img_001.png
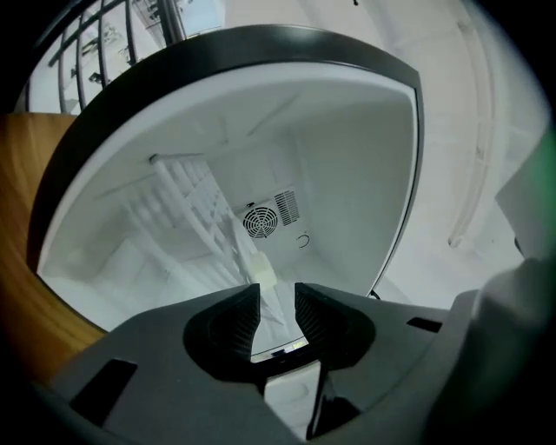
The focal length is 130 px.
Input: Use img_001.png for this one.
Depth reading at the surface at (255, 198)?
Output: 10.3 inches
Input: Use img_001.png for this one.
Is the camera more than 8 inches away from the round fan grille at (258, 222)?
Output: Yes
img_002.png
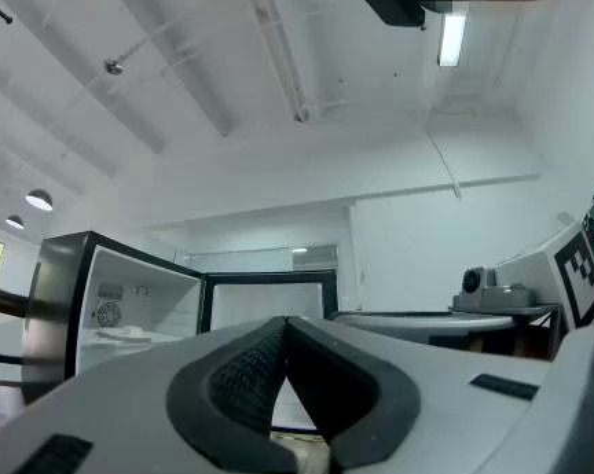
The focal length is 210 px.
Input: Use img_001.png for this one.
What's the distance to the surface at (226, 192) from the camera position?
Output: 9.4 inches
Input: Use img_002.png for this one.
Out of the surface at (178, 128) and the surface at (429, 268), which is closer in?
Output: The surface at (429, 268)
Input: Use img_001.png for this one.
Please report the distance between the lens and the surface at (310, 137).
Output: 8.2 inches
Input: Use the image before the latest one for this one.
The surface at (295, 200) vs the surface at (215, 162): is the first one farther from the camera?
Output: Yes
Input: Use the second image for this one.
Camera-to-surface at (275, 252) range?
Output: 178.6 inches
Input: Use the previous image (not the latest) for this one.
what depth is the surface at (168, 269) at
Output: 9.9 inches
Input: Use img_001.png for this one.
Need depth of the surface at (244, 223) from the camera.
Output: 10.9 inches
